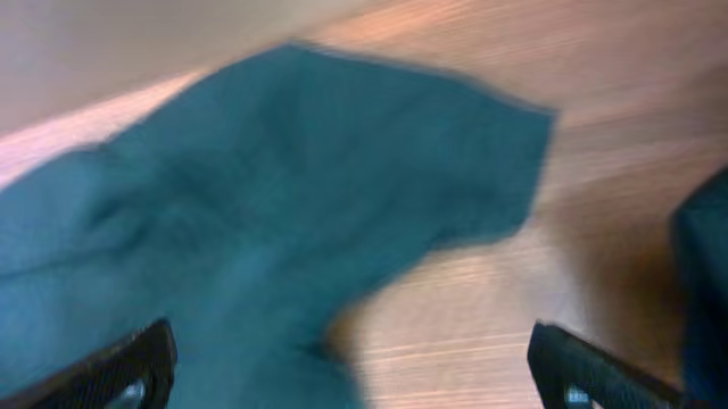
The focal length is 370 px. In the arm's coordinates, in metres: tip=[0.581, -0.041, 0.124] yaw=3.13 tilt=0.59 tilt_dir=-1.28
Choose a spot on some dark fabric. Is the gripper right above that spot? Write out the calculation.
Dark fabric: at (324, 165)
Where the gripper would land: (403, 291)
Error right in the image ≈ -0.049 m
Error up in the image ≈ 0.077 m
Image right, in the arm's axes = (cos(yaw), sin(yaw)) = (cos(3.13), sin(3.13)) = (-1.000, 0.012)
Image up, in the arm's axes = (-sin(yaw), cos(yaw)) = (-0.012, -1.000)
Move = error right × image right + error up × image up = -0.049 × (-1.000, 0.012) + 0.077 × (-0.012, -1.000) = (0.048, -0.078) m
Target = tip + move = (0.581, -0.041) + (0.048, -0.078) = (0.629, -0.119) m
Length of the move = √(0.048² + (-0.078)²) = 0.092 m
Lined up (within 0.02 m)? 0.092 ≥ 0.02, so no
